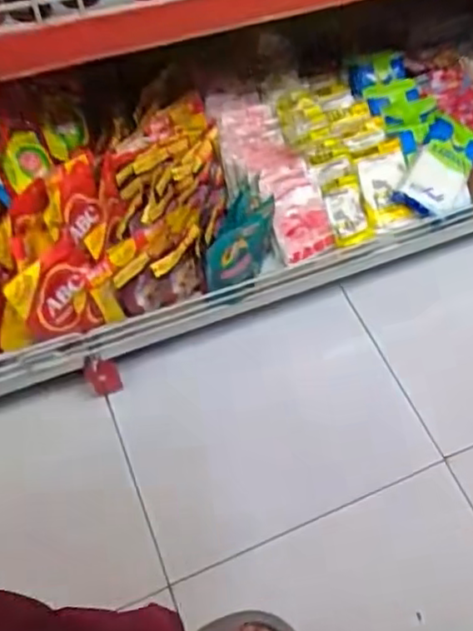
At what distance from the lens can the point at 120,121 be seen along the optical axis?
921 millimetres

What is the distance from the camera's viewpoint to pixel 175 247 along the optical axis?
802 millimetres

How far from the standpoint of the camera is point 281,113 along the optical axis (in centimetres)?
93.0

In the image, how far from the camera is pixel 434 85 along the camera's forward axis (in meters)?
1.026

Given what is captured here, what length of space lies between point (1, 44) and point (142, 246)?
25.6cm

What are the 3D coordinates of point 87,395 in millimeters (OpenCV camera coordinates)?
(-207, 118, 957)

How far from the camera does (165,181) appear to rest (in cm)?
86.1

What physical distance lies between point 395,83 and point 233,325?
1.544 feet

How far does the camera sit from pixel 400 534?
79.6 cm

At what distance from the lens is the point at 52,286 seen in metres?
0.768

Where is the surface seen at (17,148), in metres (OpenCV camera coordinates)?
(-0.250, -0.196, 0.803)

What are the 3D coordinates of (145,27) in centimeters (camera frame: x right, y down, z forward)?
(-8.7, -29.4, 68.1)

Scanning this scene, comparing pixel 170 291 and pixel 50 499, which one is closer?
pixel 170 291

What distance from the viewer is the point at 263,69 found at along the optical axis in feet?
3.539

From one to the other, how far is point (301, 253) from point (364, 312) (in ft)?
0.811

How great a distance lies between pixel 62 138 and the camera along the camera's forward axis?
2.934 feet

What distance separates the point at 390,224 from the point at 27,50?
49.7 cm

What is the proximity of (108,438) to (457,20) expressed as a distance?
89.6 cm

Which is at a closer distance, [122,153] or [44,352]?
[44,352]

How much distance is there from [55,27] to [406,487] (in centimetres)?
66.6
